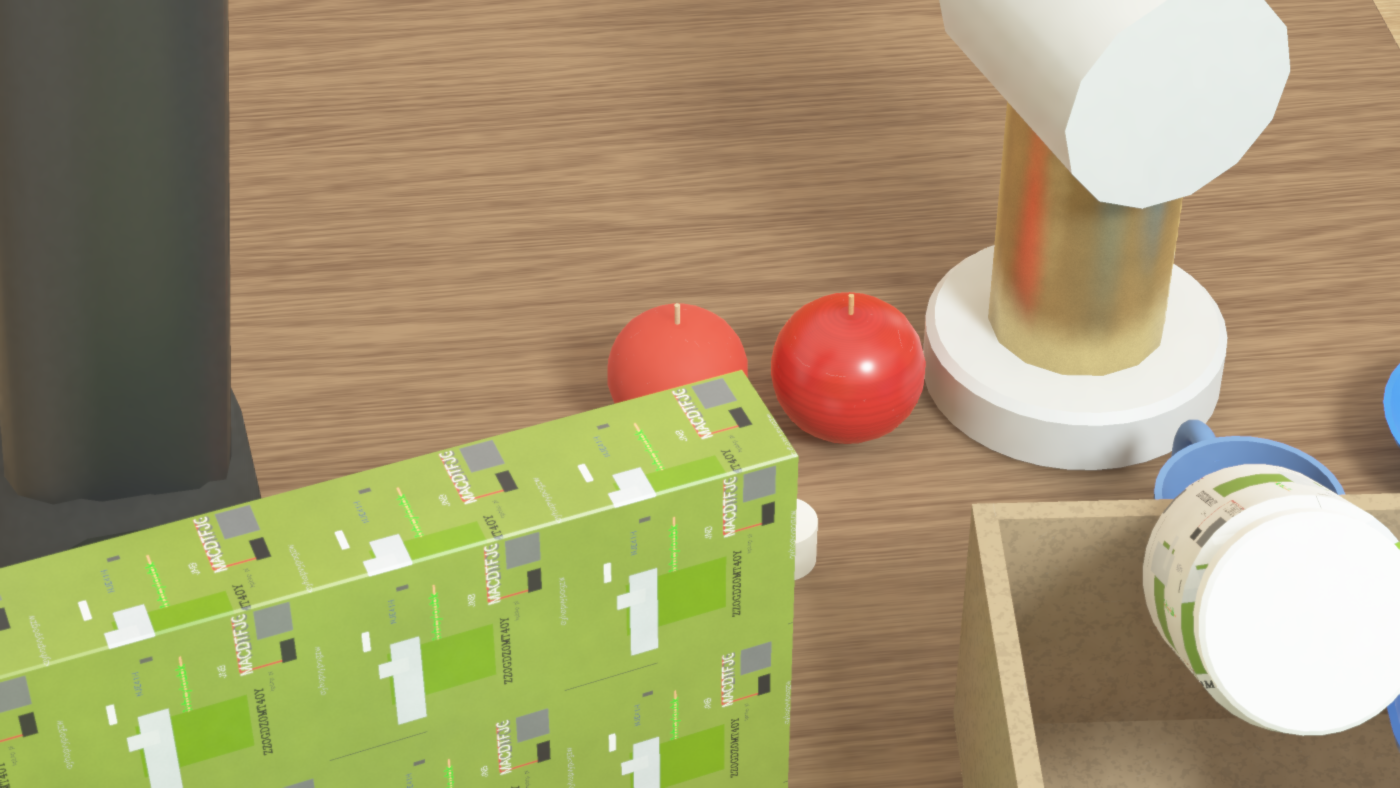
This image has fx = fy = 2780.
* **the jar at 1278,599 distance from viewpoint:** 0.96 m
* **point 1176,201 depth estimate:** 1.23 m
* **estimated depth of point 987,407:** 1.26 m
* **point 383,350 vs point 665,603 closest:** point 665,603
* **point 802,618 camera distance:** 1.20 m
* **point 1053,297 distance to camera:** 1.24 m
